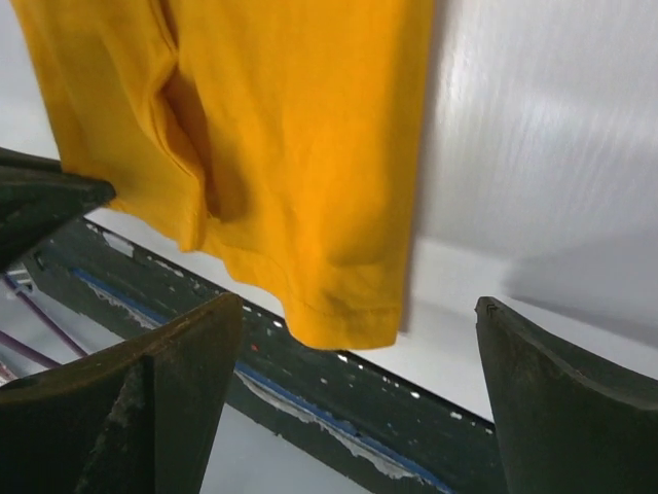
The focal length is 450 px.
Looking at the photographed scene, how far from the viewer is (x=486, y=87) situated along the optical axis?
0.119 meters

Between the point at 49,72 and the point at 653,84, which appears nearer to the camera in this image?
the point at 653,84

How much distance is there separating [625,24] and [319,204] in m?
0.103

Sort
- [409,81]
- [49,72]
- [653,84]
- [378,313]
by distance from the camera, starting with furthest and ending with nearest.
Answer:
[49,72], [378,313], [409,81], [653,84]

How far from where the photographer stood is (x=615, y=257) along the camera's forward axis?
12.2 centimetres

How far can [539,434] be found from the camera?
0.083 meters

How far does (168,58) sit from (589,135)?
0.151 meters

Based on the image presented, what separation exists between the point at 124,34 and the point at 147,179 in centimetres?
7.0

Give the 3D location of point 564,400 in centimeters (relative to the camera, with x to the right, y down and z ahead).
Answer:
(4.0, 2.6, 7.2)

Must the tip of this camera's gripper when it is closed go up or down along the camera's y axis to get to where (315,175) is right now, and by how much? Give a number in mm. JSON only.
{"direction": "up", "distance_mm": 43}

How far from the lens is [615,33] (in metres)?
0.095

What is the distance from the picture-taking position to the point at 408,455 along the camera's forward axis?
241mm

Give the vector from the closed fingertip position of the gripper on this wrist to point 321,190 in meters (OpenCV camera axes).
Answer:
(-0.012, -0.038, 0.008)

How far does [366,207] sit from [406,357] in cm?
8.4

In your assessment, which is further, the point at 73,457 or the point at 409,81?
the point at 409,81

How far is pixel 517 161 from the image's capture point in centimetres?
12.4

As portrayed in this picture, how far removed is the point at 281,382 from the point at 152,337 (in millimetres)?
187

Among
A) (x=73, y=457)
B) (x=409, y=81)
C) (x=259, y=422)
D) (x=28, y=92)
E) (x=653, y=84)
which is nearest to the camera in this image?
(x=73, y=457)

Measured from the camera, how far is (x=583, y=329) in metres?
0.140

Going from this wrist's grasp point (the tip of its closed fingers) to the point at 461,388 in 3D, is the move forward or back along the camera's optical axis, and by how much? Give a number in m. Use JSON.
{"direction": "forward", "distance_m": 0.042}

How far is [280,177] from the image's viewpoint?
178mm

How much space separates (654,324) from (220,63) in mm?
167

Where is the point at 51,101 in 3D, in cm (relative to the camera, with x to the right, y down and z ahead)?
(-12.6, -6.7, 21.6)

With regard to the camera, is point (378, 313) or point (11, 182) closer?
point (378, 313)

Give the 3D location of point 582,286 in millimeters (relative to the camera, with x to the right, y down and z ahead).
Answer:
(80, 13, 133)

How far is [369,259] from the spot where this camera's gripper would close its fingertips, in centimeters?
2.1

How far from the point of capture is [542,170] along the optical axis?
0.122 m
